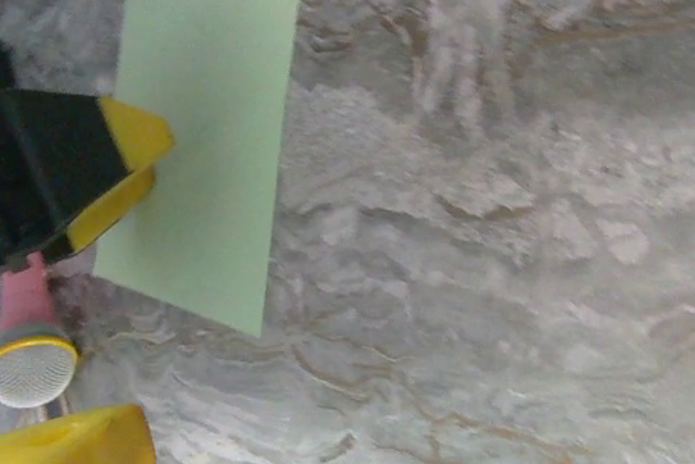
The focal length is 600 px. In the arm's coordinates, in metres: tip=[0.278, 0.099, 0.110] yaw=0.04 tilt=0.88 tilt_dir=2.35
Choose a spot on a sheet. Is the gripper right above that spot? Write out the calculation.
Sheet: at (200, 128)
Going straight down, the gripper lands at: (662, 370)
Error right in the picture: about -0.243 m
Error up in the picture: about 0.119 m
Picture right, in the arm's axes = (cos(yaw), sin(yaw)) = (cos(0.04), sin(0.04)) = (0.999, 0.040)
Picture up, in the arm's axes = (-sin(yaw), cos(yaw)) = (-0.040, 0.999)
Move = error right * picture right + error up * picture up = -0.243 * (0.999, 0.040) + 0.119 * (-0.040, 0.999) = (-0.248, 0.109) m
New position = tip + move = (0.278, 0.099) + (-0.248, 0.109) = (0.030, 0.208) m
Distance to move = sqrt((-0.248)^2 + 0.109^2) = 0.271 m
Lined up (within 0.02 m)? 0.271 >= 0.02, so no
